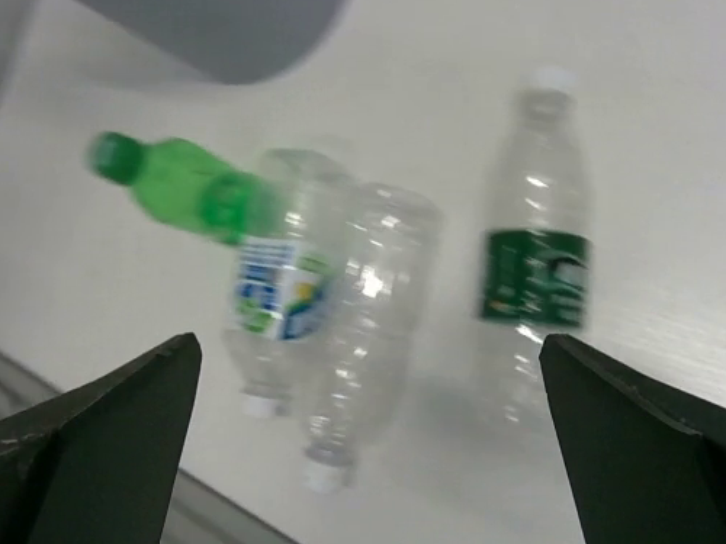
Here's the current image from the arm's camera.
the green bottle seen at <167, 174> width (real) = 5.8 centimetres
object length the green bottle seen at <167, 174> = 11.3 centimetres
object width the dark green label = 6.1 centimetres
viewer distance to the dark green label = 34.0 centimetres
